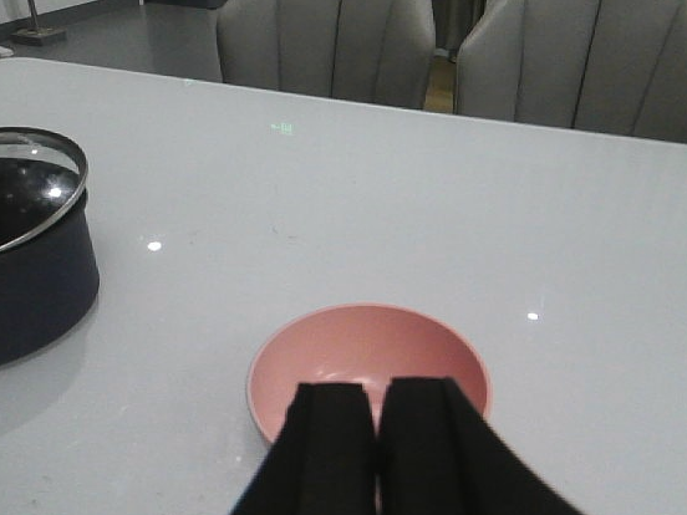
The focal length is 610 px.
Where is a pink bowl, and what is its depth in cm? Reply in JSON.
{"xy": [367, 345], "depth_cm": 40.2}
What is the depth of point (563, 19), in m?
1.20
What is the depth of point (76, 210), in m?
0.43
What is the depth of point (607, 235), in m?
0.61
